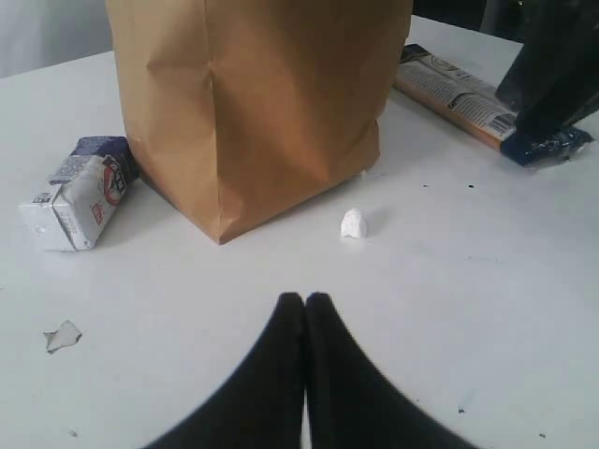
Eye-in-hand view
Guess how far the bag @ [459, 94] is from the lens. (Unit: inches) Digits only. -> 20.8
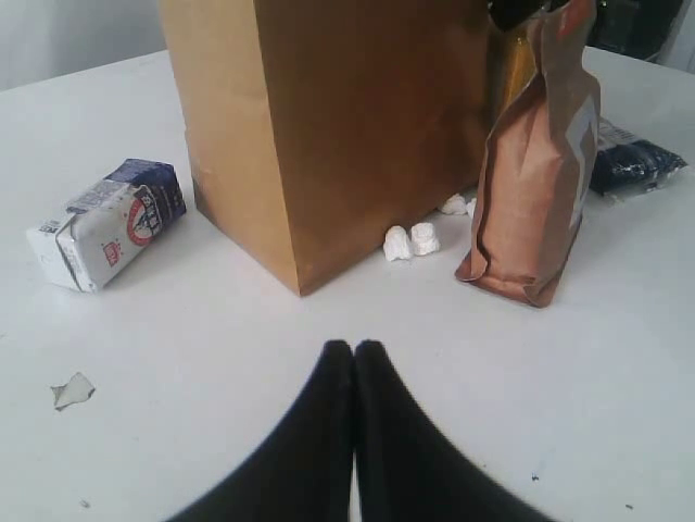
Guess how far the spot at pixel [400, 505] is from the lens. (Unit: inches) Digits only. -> 2.4
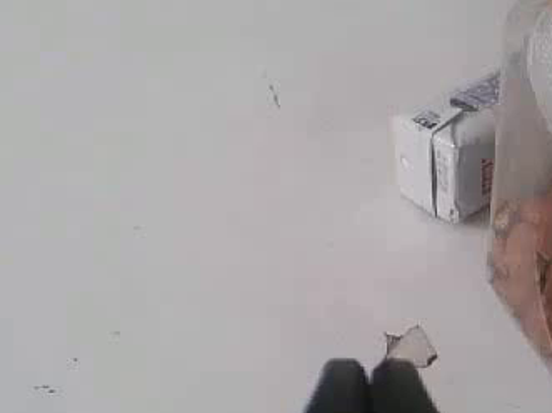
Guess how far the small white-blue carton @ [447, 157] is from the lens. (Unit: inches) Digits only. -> 13.6
